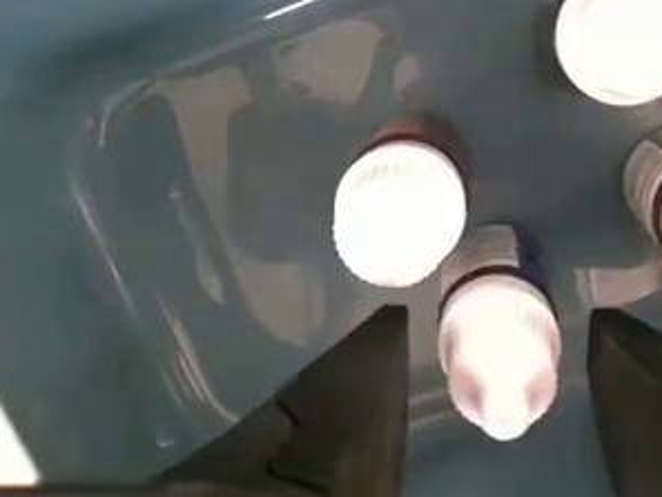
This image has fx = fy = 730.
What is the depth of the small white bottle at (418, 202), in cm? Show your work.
Real span: about 1.7 cm
Opposite edges: (335, 202), (466, 202)
Span in pixels = 466 - 335 = 131 px
Depth = focal length * real span / span in pixels = 730 * 1.7 / 131 = 9.5 cm
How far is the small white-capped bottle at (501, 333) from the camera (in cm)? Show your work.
Real span: about 1.6 cm
Opposite edges: (440, 333), (558, 333)
Span in pixels = 558 - 440 = 118 px
Depth = focal length * real span / span in pixels = 730 * 1.6 / 118 = 9.9 cm
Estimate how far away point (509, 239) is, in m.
0.12
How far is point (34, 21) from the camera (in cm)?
9.2
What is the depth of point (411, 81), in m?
0.12
